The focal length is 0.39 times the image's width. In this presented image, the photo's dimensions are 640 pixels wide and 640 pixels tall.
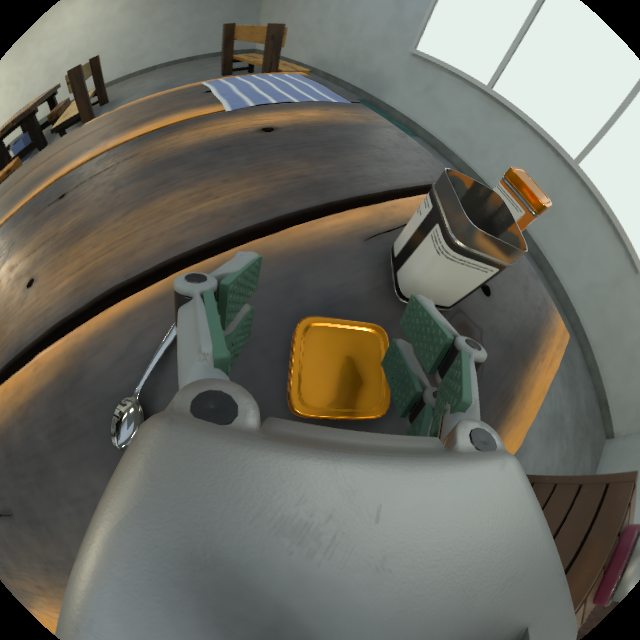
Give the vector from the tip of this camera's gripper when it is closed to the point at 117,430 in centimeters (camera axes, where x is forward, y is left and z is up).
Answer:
(0.5, 16.2, -8.4)

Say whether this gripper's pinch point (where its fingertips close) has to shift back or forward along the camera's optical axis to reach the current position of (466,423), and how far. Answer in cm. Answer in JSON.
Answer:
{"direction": "back", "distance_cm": 8.2}

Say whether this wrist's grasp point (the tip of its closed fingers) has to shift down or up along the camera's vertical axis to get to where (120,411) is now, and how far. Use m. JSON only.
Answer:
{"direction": "down", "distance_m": 0.069}

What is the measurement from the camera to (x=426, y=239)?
0.18 meters

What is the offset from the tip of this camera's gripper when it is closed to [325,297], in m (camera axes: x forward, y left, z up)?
(0.089, 0.000, 0.022)

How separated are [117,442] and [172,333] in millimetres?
102

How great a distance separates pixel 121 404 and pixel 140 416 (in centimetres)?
1.9

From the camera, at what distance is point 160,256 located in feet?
0.66

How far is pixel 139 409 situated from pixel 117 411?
0.068ft

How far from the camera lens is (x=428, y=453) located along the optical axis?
0.04 metres

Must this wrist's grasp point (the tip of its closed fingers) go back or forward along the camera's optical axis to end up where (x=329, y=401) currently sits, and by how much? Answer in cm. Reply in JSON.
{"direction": "forward", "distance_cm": 4.0}

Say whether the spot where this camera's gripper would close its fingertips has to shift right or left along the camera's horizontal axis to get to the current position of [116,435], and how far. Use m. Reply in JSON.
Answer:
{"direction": "left", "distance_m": 0.162}

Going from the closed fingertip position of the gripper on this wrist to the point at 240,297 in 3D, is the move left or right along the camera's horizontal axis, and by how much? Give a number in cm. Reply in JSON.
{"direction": "left", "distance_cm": 3.8}

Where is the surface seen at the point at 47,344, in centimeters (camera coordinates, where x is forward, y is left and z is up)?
(15.6, 30.6, -2.8)

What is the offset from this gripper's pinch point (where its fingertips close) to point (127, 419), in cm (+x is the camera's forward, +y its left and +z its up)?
(1.4, 15.6, -7.6)

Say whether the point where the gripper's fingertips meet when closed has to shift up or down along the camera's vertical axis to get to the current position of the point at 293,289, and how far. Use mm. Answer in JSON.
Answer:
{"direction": "up", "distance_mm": 29}

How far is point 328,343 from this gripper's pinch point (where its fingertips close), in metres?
0.06

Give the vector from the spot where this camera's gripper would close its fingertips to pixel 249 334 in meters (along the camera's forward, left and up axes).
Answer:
(0.011, 0.045, -0.006)

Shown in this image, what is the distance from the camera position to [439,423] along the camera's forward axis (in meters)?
0.07

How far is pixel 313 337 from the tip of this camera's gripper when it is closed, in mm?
57
